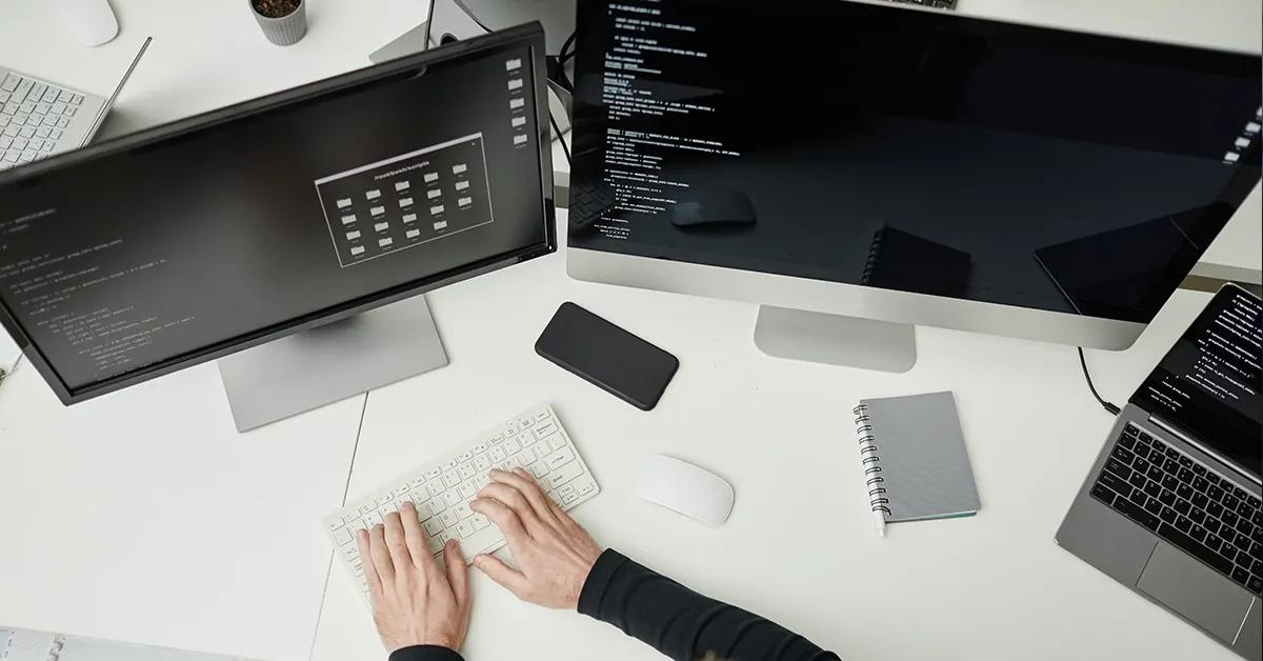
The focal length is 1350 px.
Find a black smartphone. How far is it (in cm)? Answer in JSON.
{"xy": [606, 357], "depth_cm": 146.6}
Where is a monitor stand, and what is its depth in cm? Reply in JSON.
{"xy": [329, 362], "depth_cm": 143.9}
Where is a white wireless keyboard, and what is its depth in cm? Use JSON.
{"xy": [463, 485], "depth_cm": 139.4}
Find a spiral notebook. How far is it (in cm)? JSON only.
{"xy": [915, 458], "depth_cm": 142.7}
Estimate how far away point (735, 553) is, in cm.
138.0
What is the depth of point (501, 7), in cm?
151.5
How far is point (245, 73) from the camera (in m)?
1.598
